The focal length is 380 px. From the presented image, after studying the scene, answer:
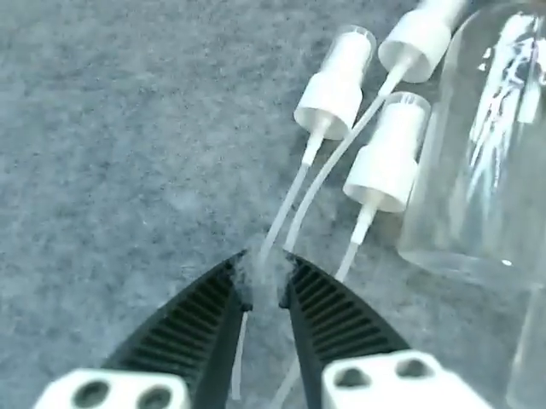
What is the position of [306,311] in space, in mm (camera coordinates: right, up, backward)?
(9, -29, -103)

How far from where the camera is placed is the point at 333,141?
0.16 meters

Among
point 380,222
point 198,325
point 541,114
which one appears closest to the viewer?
point 198,325

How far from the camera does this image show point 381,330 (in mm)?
92

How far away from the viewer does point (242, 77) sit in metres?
0.17

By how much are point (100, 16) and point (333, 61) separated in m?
0.13

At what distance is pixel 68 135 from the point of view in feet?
0.60

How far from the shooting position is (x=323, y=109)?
0.14 metres

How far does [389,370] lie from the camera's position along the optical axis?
77 millimetres

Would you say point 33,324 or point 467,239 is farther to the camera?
point 33,324

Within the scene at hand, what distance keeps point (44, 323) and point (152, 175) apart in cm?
7.5

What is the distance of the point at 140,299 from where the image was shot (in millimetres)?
155

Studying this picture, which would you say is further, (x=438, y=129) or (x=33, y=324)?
(x=33, y=324)

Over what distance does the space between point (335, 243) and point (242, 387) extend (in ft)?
0.21

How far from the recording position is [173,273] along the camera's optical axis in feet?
0.51

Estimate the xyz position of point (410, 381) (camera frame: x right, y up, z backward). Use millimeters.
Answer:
(27, -34, -74)

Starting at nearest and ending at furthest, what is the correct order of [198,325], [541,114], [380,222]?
[198,325] → [541,114] → [380,222]

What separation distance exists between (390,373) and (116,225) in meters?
0.13

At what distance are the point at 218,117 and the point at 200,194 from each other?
3.6 cm

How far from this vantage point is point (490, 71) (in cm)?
12.8

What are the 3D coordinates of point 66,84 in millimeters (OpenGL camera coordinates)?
(-101, 58, -189)

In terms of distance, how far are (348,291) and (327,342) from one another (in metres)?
0.02

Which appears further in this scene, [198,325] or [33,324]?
[33,324]
